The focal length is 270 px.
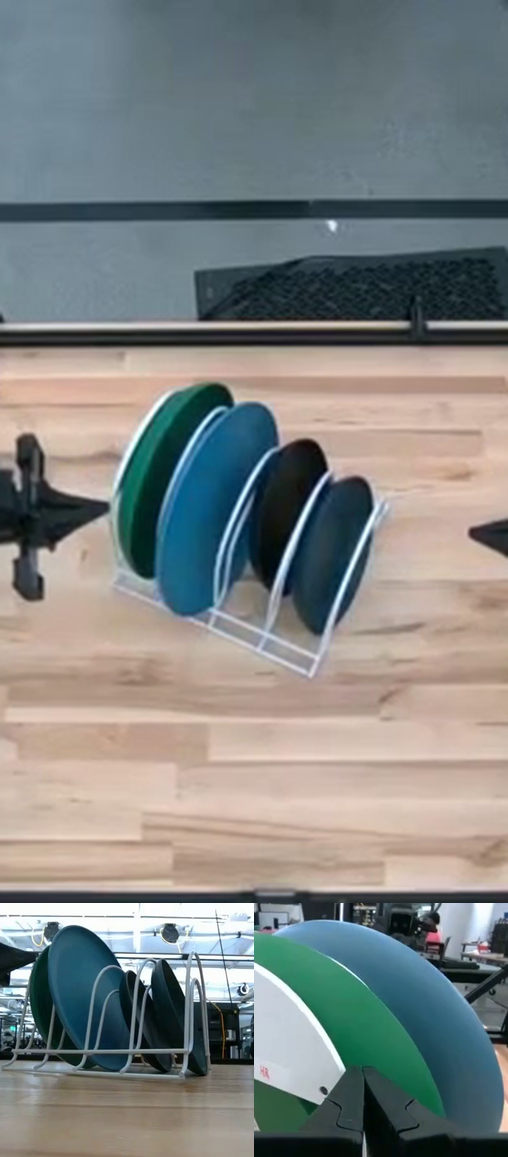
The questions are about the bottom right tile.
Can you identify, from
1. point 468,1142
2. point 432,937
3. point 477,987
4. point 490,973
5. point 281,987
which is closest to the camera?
point 468,1142

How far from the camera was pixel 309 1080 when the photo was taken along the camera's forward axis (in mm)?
115

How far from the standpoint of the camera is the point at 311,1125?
0.192 ft

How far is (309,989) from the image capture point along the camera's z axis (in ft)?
0.378

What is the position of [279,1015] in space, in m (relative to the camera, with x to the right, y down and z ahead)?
(-0.046, -0.007, 0.115)

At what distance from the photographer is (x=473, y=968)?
1.303 meters

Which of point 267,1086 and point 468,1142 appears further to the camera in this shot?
point 267,1086

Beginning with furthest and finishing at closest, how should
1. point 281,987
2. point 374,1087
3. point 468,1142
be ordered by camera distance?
point 281,987 > point 374,1087 > point 468,1142

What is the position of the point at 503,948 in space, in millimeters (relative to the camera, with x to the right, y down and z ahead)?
(1361, -925, 3250)

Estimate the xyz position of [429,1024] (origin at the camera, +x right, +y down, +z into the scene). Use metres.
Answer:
(0.022, -0.003, 0.131)

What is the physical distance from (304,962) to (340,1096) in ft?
0.232

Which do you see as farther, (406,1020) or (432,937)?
(432,937)

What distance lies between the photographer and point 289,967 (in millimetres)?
118

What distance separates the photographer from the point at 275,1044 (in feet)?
0.391

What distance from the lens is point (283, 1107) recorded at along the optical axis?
13.7cm

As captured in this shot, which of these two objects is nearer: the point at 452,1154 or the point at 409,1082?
the point at 452,1154

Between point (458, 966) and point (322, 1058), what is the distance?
50.46 inches

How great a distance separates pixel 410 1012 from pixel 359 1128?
0.078 m

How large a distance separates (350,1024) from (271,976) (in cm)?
4.2

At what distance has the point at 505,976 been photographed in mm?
759

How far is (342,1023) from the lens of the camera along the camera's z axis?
0.367ft

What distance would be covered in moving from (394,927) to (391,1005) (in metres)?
0.479

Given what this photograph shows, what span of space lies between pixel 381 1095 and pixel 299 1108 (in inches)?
2.76
